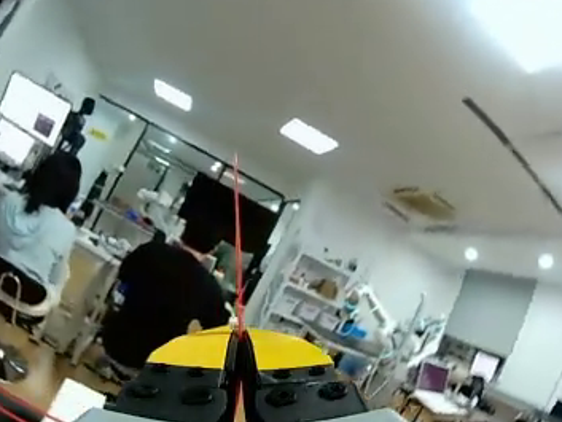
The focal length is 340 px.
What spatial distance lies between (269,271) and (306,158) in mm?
1819

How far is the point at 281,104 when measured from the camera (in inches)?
135.09

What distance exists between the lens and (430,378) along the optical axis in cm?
199.8

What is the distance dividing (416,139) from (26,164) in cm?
326.6

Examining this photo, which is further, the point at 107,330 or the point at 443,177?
the point at 443,177

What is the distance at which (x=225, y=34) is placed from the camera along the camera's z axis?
2.547 m

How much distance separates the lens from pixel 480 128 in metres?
2.155

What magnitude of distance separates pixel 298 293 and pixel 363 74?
3.335 meters

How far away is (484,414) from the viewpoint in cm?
183.6

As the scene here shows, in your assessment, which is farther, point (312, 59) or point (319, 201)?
point (319, 201)

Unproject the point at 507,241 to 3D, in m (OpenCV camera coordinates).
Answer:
(2.914, 0.443, 3.591)

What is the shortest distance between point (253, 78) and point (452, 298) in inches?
199.89

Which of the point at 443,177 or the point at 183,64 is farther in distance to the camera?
the point at 183,64

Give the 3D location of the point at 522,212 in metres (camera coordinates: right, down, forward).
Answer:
(2.562, 0.076, 2.865)

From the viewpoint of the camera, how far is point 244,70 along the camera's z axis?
9.995ft

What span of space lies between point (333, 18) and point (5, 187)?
7.571 feet

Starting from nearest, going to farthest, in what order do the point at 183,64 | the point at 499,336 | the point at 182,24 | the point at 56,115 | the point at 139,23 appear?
the point at 56,115 → the point at 182,24 → the point at 139,23 → the point at 183,64 → the point at 499,336

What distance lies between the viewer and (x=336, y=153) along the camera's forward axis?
156.88 inches

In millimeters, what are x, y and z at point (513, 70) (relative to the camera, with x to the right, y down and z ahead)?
(1392, -763, 1490)

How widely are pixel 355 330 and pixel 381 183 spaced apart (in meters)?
1.856

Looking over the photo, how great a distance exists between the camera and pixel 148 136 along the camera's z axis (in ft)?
17.588

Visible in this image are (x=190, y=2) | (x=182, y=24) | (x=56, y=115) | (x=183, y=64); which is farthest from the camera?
(x=183, y=64)

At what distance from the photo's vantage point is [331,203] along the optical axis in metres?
5.116
